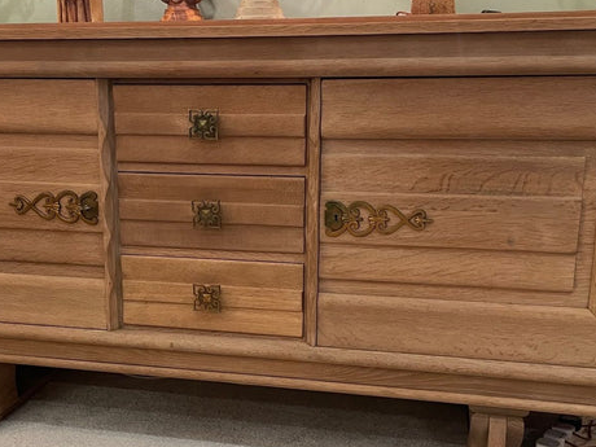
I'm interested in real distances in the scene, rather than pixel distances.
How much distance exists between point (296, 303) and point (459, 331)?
0.27 meters

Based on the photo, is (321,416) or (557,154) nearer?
(557,154)

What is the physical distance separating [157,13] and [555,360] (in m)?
1.20

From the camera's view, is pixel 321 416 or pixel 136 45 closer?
pixel 136 45

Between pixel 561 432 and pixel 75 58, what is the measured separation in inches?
44.1

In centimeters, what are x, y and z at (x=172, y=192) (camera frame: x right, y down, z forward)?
(-22, -5, 132)

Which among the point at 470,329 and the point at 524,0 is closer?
the point at 470,329

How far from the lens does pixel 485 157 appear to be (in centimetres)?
122

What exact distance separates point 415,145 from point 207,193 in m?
0.36

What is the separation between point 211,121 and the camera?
50.2 inches

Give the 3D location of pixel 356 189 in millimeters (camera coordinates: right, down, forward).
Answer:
(95, -54, 1263)

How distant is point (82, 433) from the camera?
149 cm

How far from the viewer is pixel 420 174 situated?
124 cm

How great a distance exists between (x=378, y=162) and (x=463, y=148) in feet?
0.43

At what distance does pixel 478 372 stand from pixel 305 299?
31cm

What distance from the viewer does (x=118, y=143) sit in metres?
1.33

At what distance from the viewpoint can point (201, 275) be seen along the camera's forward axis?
1.34 metres

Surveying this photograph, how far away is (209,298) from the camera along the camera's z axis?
1332mm

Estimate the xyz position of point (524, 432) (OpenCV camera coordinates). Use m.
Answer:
(0.41, 0.38, 1.41)

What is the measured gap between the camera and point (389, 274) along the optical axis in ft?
4.18

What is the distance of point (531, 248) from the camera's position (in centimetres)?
122
